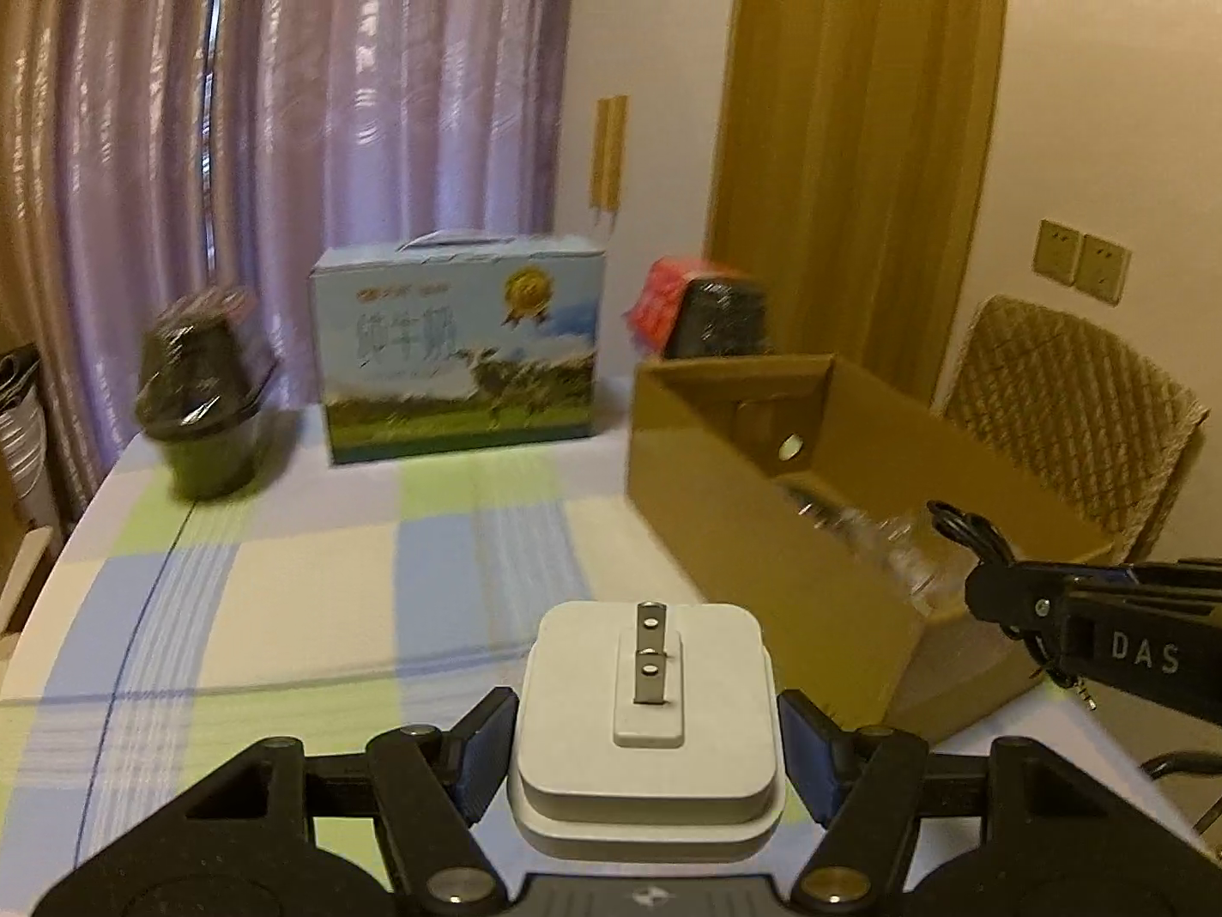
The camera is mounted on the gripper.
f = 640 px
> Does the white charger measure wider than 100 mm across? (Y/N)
N.
